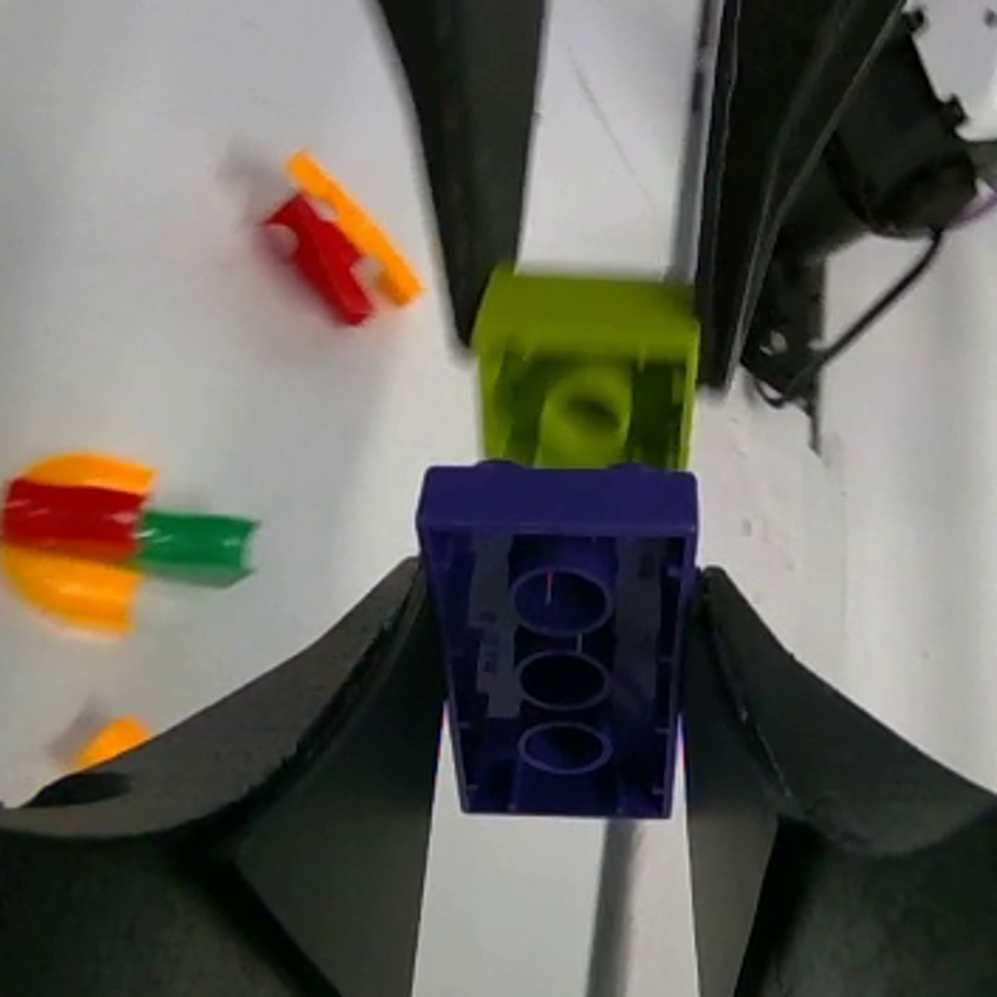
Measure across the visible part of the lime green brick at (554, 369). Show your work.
True size ≈ 3.0 cm
Edge pixels: (478, 363), (692, 382)
Size in pixels = √((692 - 478)² + (382 - 363)²) = 215 px
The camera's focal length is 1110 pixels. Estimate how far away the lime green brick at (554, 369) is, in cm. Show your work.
Distance = focal length × true size / size in pixels = 1110 × 3.0 / 215 = 15.5 cm
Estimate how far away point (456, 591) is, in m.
0.128
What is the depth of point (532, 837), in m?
0.378
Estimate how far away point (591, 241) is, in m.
0.510
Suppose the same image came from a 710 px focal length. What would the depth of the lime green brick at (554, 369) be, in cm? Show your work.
Distance = focal length × true size / size in pixels = 710 × 3.0 / 215 = 9.9 cm
